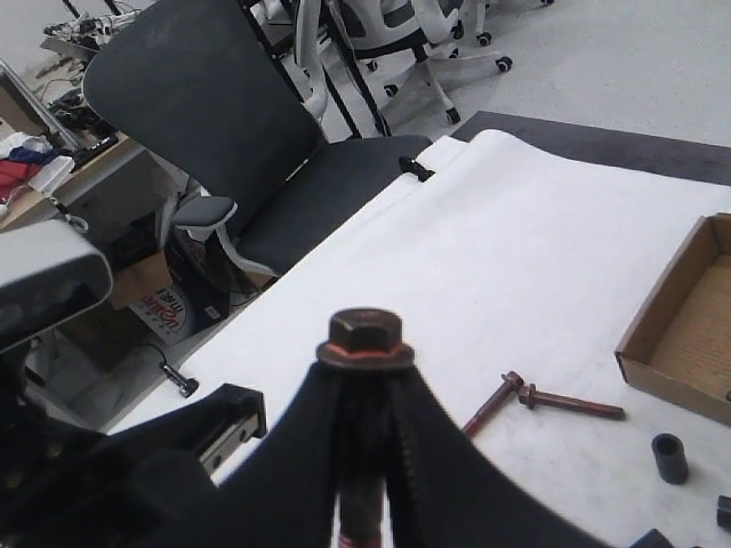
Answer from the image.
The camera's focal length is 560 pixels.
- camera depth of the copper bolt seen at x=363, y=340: 11 cm
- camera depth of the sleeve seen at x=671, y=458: 34 cm
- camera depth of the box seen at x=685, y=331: 43 cm
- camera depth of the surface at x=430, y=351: 53 cm
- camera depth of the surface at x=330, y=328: 11 cm
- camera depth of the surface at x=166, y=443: 19 cm
